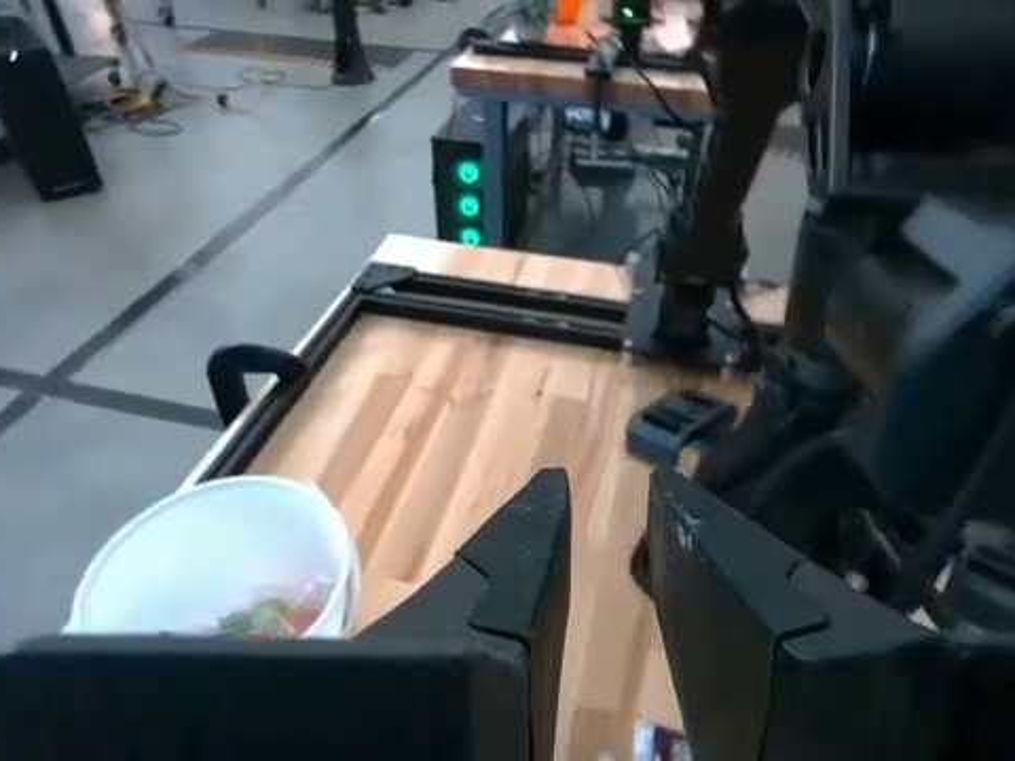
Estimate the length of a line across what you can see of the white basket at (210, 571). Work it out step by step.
Physical size ≈ 15.1 cm
Edge pixels: (94, 557), (358, 557)
Size in the image = 358 - 94 = 264 px
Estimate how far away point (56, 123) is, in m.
2.78
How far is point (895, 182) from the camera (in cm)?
19.6
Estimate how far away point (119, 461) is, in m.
1.77
